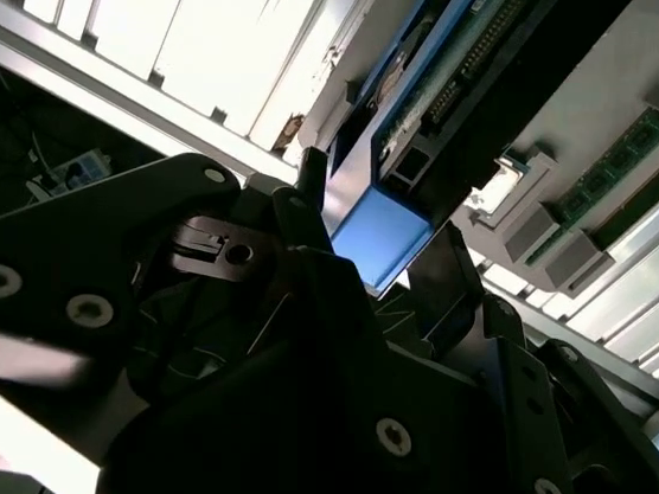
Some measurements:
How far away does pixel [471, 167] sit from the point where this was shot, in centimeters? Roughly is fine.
Around 12 centimeters
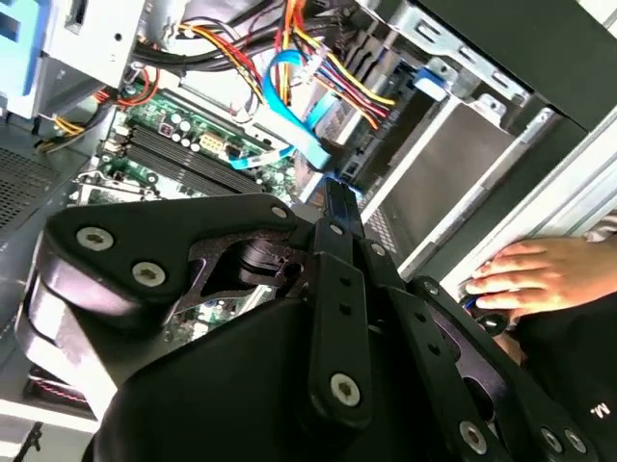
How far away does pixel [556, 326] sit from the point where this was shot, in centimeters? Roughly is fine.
Around 67 centimeters
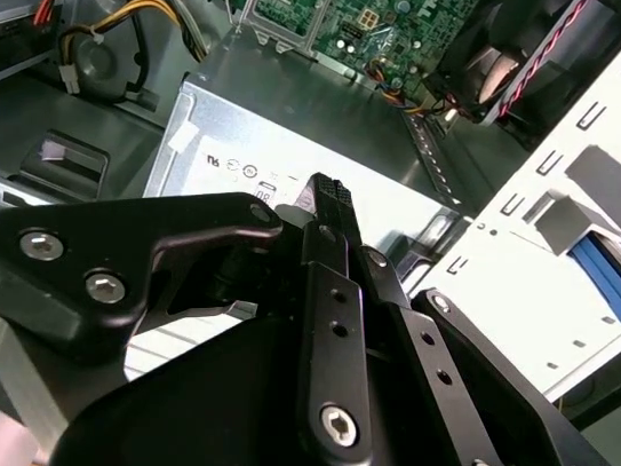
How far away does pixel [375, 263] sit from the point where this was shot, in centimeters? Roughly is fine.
Around 12 centimeters
